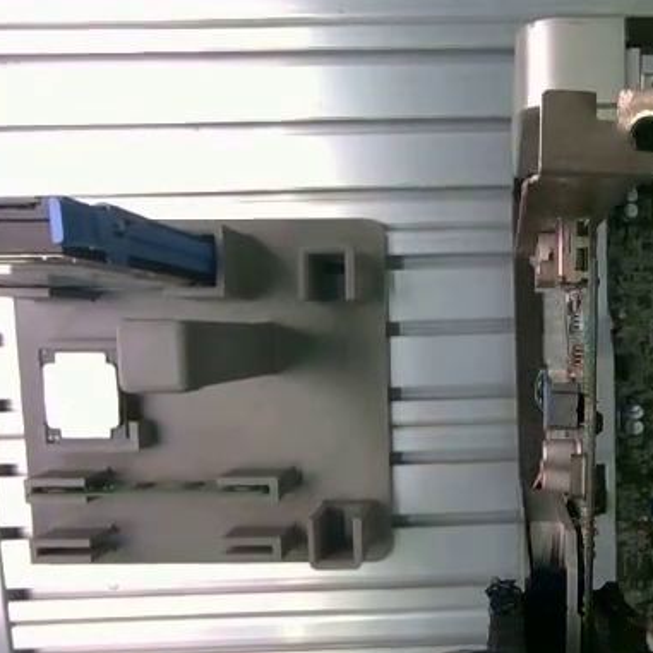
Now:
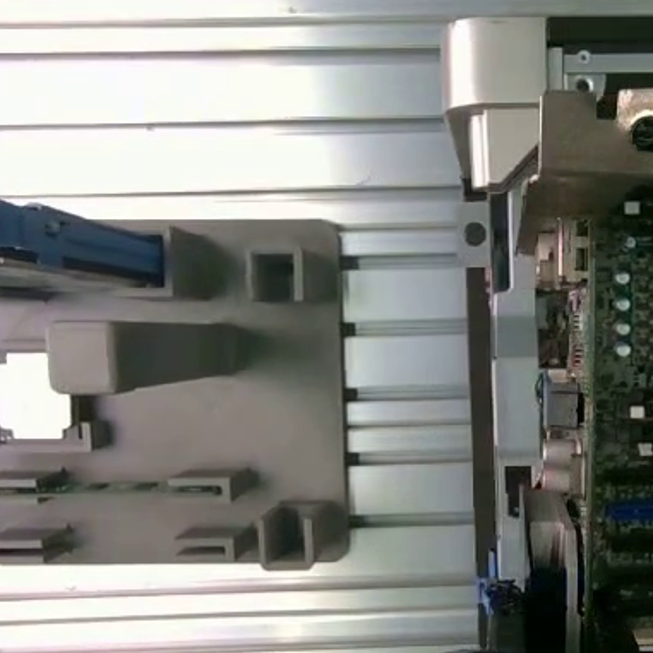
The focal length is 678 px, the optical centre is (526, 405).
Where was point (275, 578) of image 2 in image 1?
[319, 577]
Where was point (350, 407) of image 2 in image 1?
[395, 406]
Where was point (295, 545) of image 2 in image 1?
[343, 545]
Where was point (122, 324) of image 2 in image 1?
[189, 323]
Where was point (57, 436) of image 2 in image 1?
[105, 435]
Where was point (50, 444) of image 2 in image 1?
[98, 443]
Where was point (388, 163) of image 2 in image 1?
[434, 163]
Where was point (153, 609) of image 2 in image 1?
[196, 608]
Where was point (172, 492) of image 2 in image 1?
[220, 491]
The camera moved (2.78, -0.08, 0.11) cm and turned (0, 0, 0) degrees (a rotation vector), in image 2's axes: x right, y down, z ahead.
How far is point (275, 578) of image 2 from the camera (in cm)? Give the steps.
Same point in image 1: (319, 577)
Lens distortion: small
With the camera's turn undone = (319, 577) rotated by (0, 0, 0) degrees = (319, 577)
Shift in x = 319 − 275 = 44 px
Pixels from centre = 319 − 526 = -207 px
Depth = (focal length × move right − pixels from centre × move ahead) / shift = (678 × 2.78 − (-207) × 0.11) / 44 = (1884.84 − (-22.77)) / 44 = 1907.61 / 44 = 43.4 cm
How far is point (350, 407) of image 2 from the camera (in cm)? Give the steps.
Same point in image 1: (395, 406)
Lens distortion: small
With the camera's turn undone = (395, 406) rotated by (0, 0, 0) degrees = (395, 406)
Shift in x = 395 − 350 = 45 px
Pixels from centre = 395 − 526 = -131 px
Depth = (focal length × move right − pixels from centre × move ahead) / shift = (678 × 2.78 − (-131) × 0.11) / 45 = (1884.84 − (-14.41)) / 45 = 1899.25 / 45 = 42.2 cm
